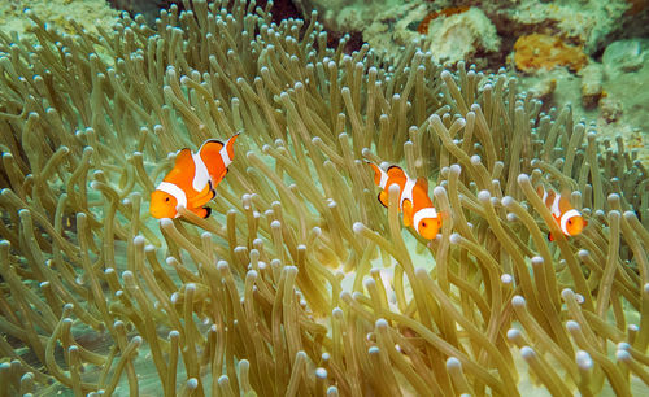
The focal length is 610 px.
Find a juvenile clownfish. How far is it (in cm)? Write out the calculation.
Pixel: (192, 179)
Edge pixels: (155, 217), (238, 134)
Size in pixels = sqrt((238 - 155)^2 + (217 - 134)^2) = 117 px
Real size ≈ 6.8 cm
Depth = focal length * real size / size in pixels = 610 * 6.8 / 117 = 35.5 cm
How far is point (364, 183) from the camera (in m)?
0.41
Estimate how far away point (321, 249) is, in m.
0.38
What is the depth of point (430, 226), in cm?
32.3
